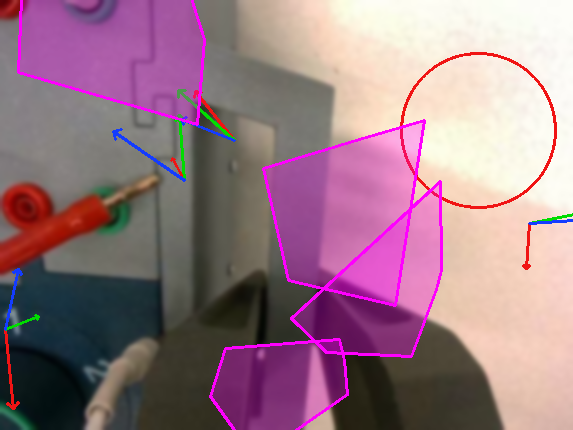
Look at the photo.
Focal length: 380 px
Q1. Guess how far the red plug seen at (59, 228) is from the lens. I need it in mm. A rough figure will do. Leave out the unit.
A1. 92

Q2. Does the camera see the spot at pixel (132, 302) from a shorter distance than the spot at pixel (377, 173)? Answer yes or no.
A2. yes

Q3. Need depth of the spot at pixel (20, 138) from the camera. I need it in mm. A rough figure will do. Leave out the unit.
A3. 102

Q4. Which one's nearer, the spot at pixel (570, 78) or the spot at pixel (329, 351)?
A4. spot at pixel (329, 351)

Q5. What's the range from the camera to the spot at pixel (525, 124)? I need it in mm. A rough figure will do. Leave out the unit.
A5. 176

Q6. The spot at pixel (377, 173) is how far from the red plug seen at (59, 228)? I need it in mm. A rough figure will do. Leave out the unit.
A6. 137

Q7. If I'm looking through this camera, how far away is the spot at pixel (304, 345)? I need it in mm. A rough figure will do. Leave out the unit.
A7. 116

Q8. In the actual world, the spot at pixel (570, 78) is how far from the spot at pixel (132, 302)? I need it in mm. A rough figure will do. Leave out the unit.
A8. 196

